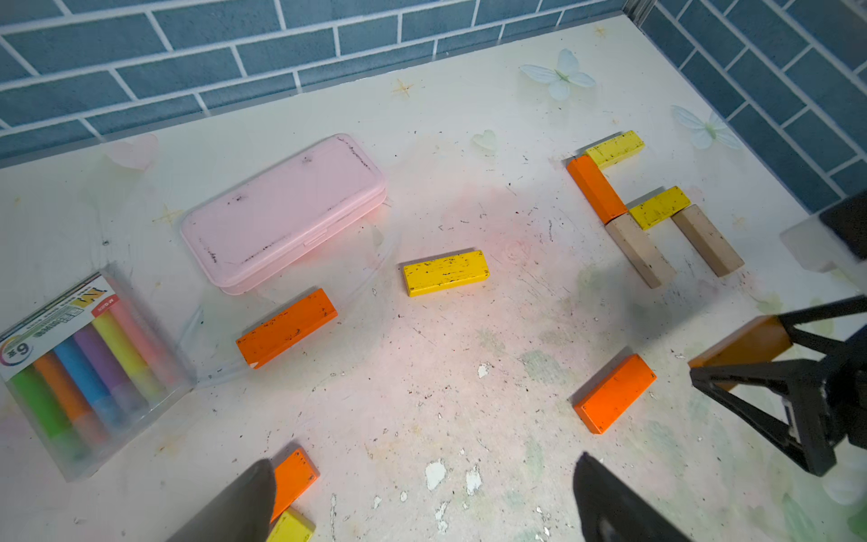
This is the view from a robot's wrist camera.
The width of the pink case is 91 mm.
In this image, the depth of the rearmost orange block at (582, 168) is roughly 385 mm.
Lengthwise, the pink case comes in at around 194 mm.
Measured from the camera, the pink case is 302 mm away.
